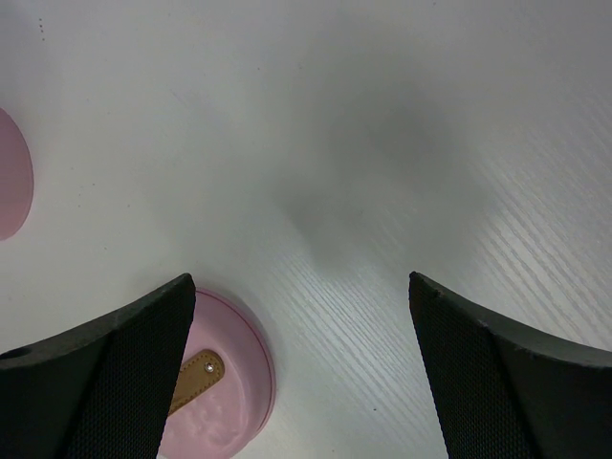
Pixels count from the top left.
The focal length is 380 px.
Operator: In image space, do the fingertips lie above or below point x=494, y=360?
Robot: The fingertips appear above point x=494, y=360 in the image.
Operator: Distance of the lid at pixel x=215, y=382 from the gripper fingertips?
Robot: 9.7 centimeters away.
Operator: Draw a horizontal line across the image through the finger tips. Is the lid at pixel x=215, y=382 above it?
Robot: No.
